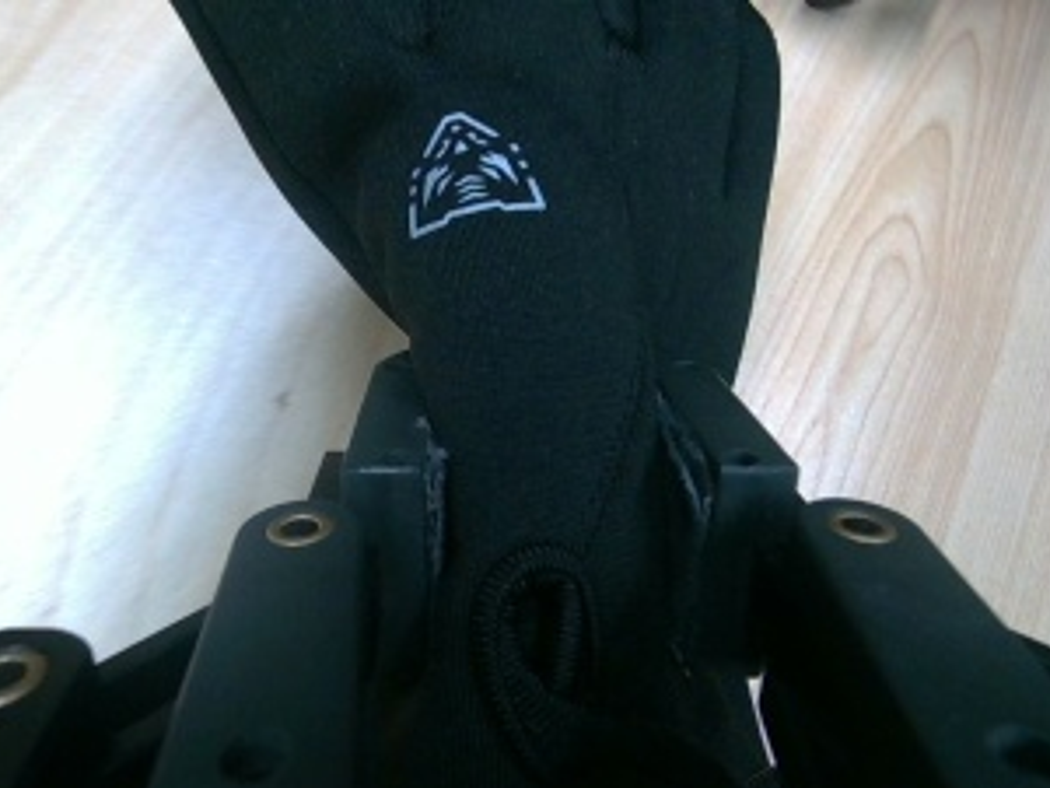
open gripper how much for the white triangular logo at x=477, y=169 in cm?
1.6cm.
